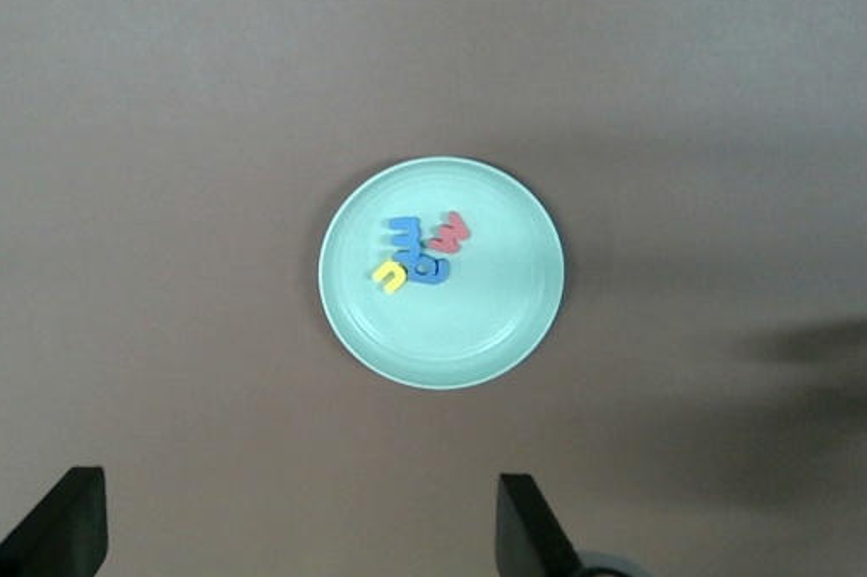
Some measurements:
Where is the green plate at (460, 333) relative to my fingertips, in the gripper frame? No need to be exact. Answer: Right by 11 cm / down by 4 cm / forward by 41 cm.
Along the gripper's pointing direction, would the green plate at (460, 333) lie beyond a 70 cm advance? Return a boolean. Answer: False
